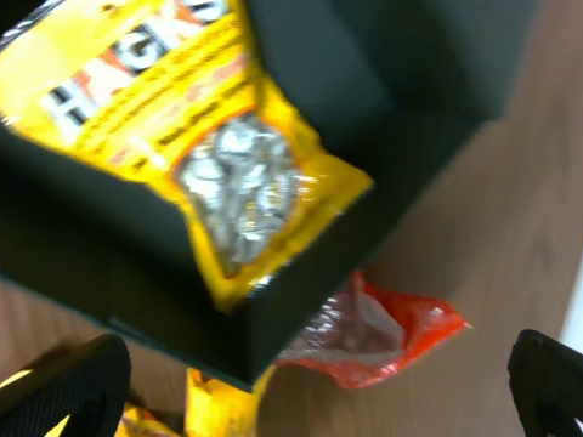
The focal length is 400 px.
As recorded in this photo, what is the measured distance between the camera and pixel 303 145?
215 mm

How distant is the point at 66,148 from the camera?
171mm

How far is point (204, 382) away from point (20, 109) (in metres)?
0.19

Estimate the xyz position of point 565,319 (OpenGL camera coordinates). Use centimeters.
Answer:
(33.6, -12.5, -46.0)

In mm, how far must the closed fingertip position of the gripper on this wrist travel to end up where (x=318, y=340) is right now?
167

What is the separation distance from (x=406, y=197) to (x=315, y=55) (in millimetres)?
97

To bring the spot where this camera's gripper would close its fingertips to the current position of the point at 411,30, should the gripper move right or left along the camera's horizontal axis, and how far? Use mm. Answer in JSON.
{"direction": "right", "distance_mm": 50}

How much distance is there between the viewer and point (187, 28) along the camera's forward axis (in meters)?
0.17

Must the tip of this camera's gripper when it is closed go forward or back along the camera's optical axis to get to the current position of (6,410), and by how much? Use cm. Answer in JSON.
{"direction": "back", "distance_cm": 3.3}

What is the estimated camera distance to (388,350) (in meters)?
0.26

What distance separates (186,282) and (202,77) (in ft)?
0.41

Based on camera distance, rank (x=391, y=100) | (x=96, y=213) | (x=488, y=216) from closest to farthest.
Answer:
(x=96, y=213), (x=391, y=100), (x=488, y=216)

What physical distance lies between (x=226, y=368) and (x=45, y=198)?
0.397 feet

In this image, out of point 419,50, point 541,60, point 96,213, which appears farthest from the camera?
point 541,60

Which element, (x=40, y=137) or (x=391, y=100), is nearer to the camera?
(x=40, y=137)

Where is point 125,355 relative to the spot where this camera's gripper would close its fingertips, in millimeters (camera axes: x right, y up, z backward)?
(-45, 2, -2)

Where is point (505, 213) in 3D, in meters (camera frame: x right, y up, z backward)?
(0.193, 0.005, -0.342)

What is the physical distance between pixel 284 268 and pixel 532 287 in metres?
0.32

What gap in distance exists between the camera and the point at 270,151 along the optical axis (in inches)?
7.88

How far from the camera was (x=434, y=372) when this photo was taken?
0.39 metres

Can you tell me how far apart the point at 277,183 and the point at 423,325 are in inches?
6.27

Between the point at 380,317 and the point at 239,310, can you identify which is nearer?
the point at 239,310

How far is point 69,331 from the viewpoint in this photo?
0.756ft

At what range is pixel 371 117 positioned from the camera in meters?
0.25

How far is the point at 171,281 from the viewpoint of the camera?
0.23m

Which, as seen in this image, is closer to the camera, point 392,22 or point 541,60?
point 392,22

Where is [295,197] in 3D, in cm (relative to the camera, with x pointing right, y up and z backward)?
(0.3, 1.2, -21.5)
